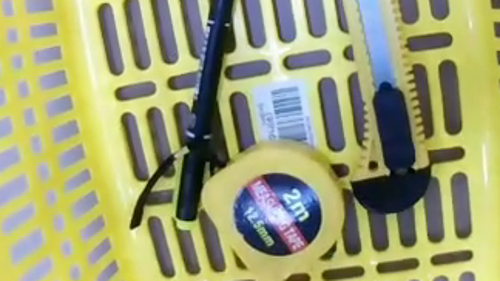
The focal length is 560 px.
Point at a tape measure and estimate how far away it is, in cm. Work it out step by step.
Pixel: (272, 204)
Edges: (239, 156), (318, 256)
Apparent size = sqrt((318 - 239)^2 + (256 - 156)^2) = 127 px
Physical size ≈ 5.8 cm
Depth = focal length * physical size / apparent size = 560 * 5.8 / 127 = 25.6 cm
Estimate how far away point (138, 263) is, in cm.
27.8
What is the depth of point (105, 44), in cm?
24.8
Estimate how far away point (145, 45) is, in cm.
25.0
